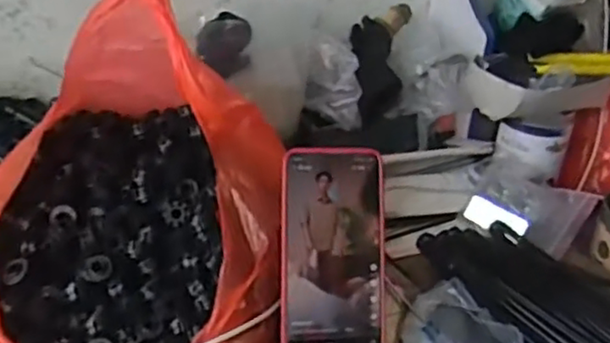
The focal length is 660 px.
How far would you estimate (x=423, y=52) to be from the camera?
79.2cm

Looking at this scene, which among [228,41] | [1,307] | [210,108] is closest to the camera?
[1,307]

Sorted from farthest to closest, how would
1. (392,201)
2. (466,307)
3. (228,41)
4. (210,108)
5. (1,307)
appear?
(392,201) → (228,41) → (466,307) → (210,108) → (1,307)

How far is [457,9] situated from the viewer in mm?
842

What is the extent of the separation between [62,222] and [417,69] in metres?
0.444

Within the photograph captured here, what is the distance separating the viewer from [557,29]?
0.818 meters

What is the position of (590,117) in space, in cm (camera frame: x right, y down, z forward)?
(37.9, -7.1, 83.5)

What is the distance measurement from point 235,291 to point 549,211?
0.390m

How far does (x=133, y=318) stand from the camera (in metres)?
0.480

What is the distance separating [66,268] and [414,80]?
45.8 centimetres

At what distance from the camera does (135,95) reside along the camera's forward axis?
591mm

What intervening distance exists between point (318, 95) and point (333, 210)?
29.1 cm

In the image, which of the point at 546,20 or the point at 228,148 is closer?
the point at 228,148

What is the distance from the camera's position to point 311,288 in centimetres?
50.1

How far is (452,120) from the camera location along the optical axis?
0.893 m

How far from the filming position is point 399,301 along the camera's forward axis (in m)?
0.577

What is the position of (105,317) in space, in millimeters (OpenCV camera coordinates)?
(-134, 98, 476)

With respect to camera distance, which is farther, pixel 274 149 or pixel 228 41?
pixel 228 41

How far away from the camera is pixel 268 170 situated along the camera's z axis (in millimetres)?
548

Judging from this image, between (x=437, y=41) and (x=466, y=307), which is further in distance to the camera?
(x=437, y=41)

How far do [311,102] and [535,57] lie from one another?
293 mm

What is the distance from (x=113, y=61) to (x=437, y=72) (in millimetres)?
427

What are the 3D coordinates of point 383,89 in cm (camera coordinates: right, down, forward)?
(9.4, -9.8, 77.8)
